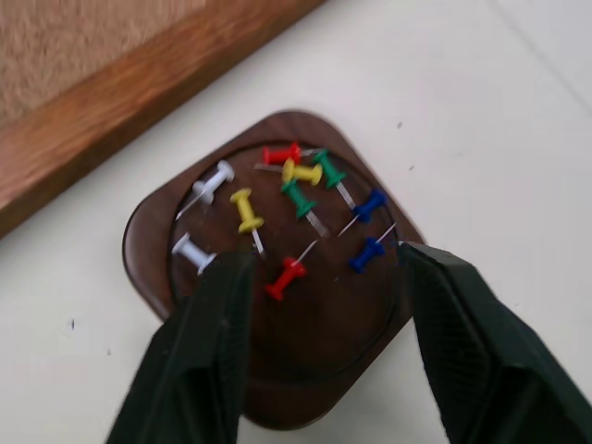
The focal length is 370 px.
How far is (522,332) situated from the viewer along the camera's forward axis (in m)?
0.063

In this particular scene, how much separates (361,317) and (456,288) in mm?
65

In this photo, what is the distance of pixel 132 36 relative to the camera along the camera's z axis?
0.126 m

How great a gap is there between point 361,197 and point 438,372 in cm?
8.1

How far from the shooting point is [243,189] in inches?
5.25

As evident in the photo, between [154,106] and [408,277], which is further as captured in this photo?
[154,106]

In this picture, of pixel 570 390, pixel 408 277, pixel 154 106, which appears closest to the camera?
pixel 570 390

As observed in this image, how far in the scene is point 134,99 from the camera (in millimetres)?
122

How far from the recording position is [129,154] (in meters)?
0.132

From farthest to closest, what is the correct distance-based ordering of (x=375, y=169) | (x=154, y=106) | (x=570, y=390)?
1. (x=375, y=169)
2. (x=154, y=106)
3. (x=570, y=390)

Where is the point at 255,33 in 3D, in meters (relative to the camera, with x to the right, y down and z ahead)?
(-0.014, -0.077, 0.146)

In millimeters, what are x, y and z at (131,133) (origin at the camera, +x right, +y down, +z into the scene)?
(-57, -32, 129)

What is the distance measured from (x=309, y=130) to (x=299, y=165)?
0.015 meters

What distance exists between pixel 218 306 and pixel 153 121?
0.092m

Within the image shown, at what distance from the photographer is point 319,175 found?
0.143m

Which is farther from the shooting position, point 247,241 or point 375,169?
point 375,169

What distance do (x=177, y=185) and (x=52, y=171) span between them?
0.037 m

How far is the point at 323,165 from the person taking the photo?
14.5 cm

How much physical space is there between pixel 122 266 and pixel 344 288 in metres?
0.079

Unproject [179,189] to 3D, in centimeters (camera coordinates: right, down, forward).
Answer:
(-3.8, -1.2, 12.4)

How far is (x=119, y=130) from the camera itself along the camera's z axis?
0.124 m

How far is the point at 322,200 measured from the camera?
0.467 ft

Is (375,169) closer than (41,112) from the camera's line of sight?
No
